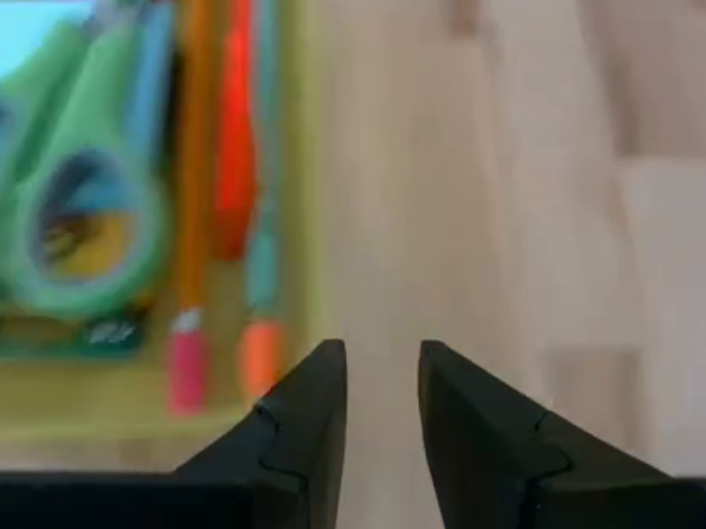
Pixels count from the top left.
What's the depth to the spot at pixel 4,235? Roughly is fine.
14 cm.
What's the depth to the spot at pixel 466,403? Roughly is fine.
8 cm.
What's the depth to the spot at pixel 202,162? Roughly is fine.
18 cm.
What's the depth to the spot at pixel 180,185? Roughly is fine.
18 cm.
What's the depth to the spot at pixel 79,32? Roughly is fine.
16 cm.
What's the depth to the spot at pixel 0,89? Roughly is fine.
15 cm.
